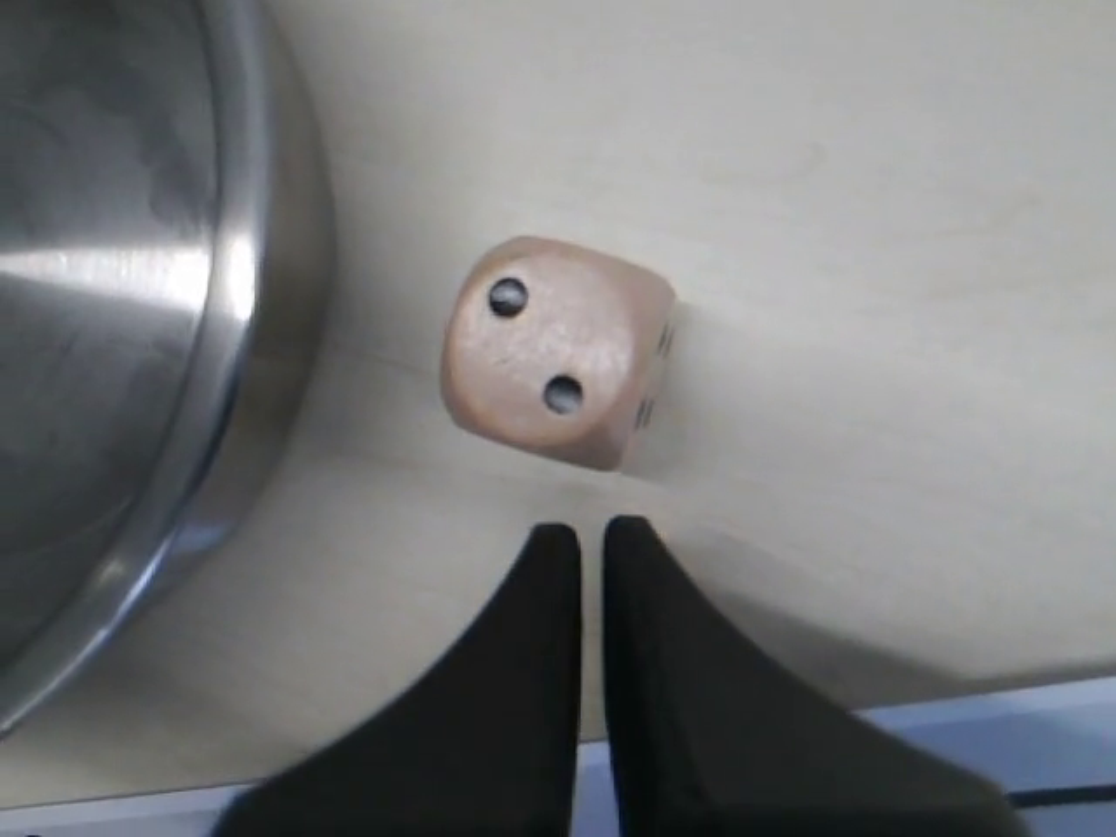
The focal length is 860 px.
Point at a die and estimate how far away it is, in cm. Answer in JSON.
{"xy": [560, 335], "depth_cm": 12.0}
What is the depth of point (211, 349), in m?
0.11
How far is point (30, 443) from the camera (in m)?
0.17
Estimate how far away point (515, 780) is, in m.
0.06
